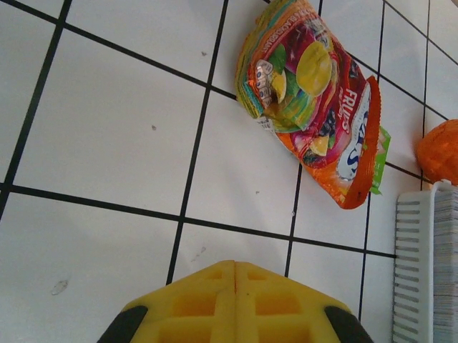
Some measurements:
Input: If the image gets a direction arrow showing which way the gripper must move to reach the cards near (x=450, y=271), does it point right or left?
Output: Right
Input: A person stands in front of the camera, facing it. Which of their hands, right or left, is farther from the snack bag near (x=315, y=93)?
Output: Right
